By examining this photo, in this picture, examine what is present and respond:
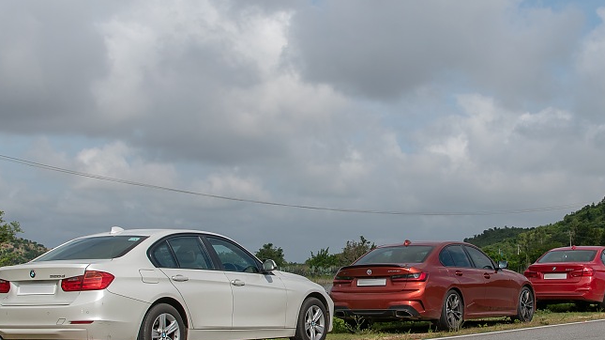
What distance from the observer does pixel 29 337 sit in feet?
29.5

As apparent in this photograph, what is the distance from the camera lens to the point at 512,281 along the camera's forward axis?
1557 cm

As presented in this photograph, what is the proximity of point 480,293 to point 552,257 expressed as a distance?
5737 millimetres

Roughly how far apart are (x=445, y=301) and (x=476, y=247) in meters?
2.28

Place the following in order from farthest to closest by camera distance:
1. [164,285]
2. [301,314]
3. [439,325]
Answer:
[439,325] > [301,314] > [164,285]

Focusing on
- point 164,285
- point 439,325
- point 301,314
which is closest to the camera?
point 164,285

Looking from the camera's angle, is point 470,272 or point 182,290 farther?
point 470,272

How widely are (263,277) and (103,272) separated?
2698 millimetres

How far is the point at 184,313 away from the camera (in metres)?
9.65

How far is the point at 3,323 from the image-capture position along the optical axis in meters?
9.18

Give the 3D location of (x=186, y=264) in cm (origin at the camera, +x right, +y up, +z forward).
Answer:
(-141, -115, 1007)

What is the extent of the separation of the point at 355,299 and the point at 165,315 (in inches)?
195

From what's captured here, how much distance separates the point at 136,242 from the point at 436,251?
6138mm

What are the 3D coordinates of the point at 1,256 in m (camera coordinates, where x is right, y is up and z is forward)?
(-4.31, -1.24, 11.94)

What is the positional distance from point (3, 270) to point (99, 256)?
1093 mm

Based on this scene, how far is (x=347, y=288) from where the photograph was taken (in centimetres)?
1387

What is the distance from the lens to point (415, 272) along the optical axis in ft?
43.5

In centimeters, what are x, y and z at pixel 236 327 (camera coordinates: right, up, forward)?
(-83, -198, 1039)

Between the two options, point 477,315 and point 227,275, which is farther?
point 477,315

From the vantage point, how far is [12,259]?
12049 mm

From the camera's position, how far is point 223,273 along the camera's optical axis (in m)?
10.5

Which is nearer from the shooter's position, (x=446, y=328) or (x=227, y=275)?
(x=227, y=275)

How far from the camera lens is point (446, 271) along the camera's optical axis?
45.5 feet
